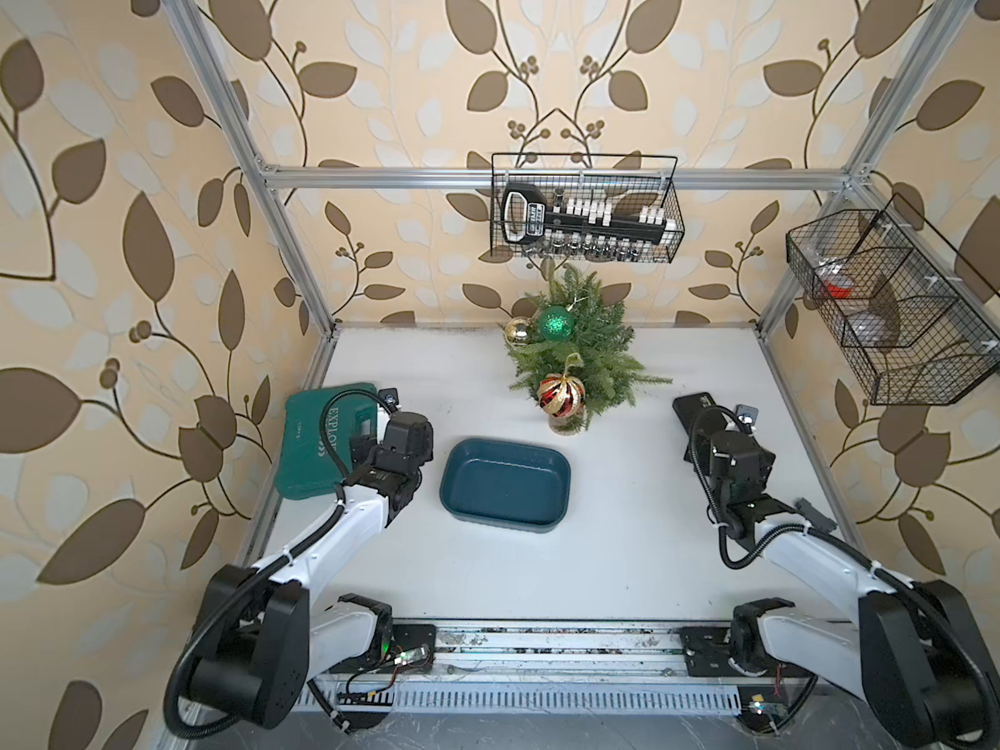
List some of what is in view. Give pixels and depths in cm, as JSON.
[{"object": "gold shiny ball ornament", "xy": [519, 331], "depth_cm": 79.9}, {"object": "green glitter ball ornament", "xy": [557, 323], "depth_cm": 71.8}, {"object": "socket set black holder", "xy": [525, 217], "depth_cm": 86.8}, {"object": "red item in basket", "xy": [838, 286], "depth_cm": 82.7}]
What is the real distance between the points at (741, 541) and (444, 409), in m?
0.657
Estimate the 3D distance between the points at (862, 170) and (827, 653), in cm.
87.2
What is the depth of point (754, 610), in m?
0.665
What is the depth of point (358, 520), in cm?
55.1
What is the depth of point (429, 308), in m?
1.234
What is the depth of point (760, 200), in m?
0.995
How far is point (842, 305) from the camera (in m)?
0.847
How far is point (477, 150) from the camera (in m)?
0.916
